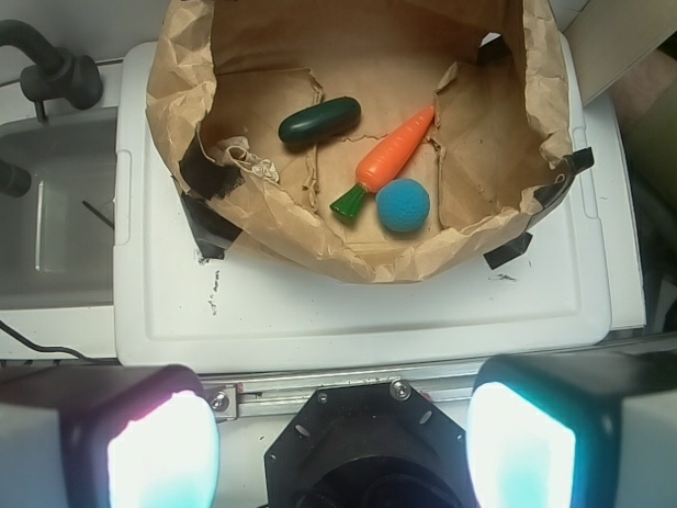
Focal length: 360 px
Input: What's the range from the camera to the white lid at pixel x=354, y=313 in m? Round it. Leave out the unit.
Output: 0.29
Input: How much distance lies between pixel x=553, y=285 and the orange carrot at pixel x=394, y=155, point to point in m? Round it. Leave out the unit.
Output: 0.17
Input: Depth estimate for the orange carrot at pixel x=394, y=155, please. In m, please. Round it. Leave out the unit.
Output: 0.29
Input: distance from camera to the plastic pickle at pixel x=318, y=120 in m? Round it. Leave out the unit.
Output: 0.28
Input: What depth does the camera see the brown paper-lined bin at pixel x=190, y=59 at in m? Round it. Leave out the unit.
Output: 0.20
